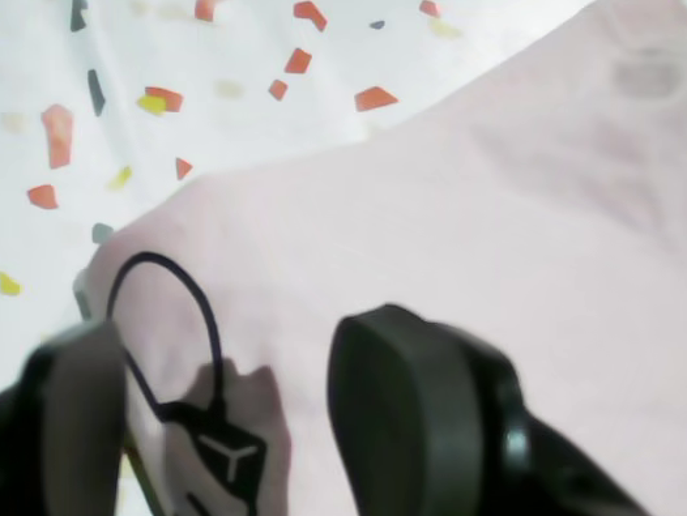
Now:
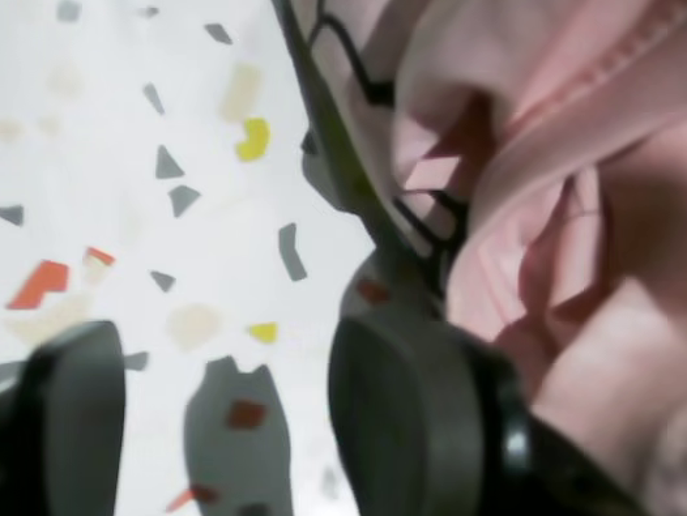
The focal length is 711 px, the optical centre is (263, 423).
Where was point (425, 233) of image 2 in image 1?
hidden
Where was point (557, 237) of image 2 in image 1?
hidden
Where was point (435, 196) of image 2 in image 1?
hidden
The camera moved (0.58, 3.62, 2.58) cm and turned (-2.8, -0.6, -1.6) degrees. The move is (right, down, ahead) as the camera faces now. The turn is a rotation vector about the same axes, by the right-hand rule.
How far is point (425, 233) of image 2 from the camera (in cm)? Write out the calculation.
Match in image 1: hidden, so can't triangulate
Depth by eye ≈ 16.3 cm
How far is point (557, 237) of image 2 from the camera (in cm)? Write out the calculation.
Match in image 1: hidden, so can't triangulate
Depth by eye ≈ 15.5 cm
